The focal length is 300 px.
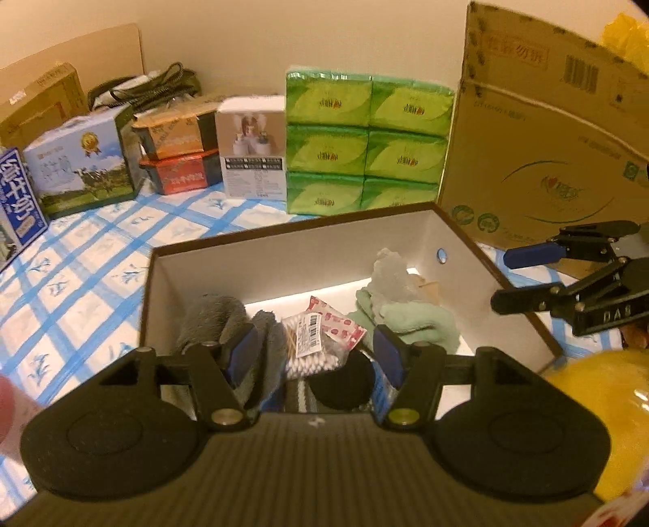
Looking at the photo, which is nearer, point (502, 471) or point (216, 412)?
point (502, 471)

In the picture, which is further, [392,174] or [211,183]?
[211,183]

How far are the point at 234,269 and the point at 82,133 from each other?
0.503 metres

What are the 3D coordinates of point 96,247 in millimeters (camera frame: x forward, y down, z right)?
(468, -17, -418)

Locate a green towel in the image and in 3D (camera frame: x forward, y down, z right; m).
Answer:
(414, 320), at (0.290, 0.065, 0.100)

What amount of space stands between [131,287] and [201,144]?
32.2cm

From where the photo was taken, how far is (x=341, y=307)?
0.386 m

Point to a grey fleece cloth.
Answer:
[215, 320]

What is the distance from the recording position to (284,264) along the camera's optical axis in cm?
35.4

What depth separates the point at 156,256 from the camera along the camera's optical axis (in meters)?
0.292

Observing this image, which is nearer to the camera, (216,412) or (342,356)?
(216,412)

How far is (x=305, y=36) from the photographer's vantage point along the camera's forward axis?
0.871 metres

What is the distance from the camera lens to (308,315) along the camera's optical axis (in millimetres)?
323

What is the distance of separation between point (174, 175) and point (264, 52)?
740 millimetres

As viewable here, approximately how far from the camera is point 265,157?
20.51 inches

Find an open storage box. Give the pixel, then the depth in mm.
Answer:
(284,247), 339 mm

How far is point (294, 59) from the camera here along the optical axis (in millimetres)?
949

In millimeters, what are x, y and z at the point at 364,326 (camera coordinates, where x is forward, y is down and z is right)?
(353, 85, 59)

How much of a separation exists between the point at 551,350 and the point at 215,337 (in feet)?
1.071

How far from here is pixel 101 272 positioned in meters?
0.419
